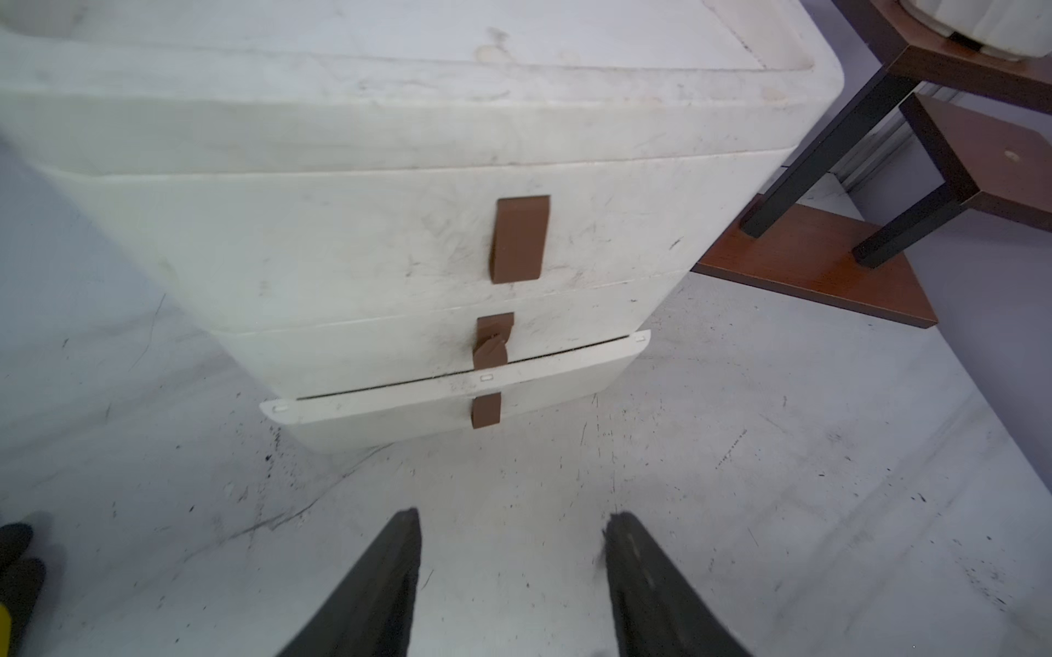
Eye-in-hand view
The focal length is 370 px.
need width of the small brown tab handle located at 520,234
2.1 cm
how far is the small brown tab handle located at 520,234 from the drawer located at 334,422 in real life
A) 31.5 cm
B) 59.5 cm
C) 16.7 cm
C
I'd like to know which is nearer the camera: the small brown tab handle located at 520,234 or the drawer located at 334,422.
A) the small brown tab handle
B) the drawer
A
